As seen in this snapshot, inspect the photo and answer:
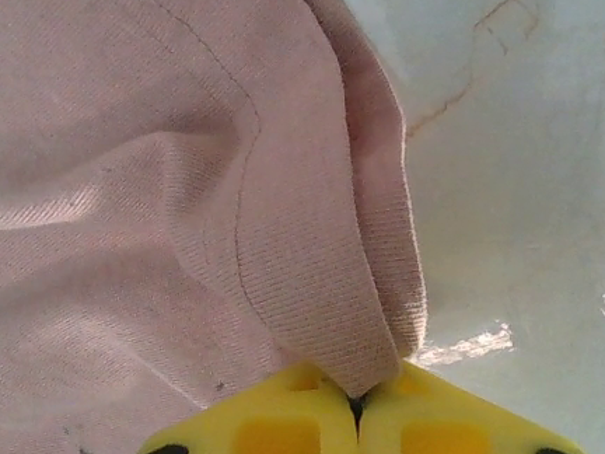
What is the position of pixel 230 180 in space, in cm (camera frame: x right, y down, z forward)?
(-1.3, -0.9, 10.5)

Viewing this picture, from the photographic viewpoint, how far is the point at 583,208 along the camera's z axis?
9.8 centimetres

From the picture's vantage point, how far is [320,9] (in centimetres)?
9.6

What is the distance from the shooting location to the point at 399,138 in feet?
0.32

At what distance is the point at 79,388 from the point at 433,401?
10.2 centimetres

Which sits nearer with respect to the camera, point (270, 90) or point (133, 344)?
point (270, 90)

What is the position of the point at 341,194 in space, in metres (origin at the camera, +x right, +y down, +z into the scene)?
(0.006, -0.005, 0.089)

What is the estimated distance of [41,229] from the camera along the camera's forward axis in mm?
129

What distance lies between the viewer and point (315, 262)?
0.09m

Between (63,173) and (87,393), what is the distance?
0.188ft

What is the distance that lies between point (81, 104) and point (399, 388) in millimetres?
84

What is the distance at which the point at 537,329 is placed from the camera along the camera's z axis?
0.360 feet

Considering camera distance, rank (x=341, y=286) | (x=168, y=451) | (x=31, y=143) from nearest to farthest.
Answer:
(x=168, y=451), (x=341, y=286), (x=31, y=143)

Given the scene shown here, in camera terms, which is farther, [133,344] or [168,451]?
[133,344]

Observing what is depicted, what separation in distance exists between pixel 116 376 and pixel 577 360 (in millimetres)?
105

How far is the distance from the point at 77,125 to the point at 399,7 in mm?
70

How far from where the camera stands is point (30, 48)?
11.4 centimetres

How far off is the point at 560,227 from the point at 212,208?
6.6cm

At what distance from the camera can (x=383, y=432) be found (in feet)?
0.22

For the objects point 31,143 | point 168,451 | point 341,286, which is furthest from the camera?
point 31,143

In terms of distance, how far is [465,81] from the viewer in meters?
0.10

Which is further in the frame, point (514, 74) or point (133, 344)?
point (133, 344)

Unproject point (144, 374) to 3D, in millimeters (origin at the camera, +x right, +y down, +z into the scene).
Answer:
(-37, 35, 136)
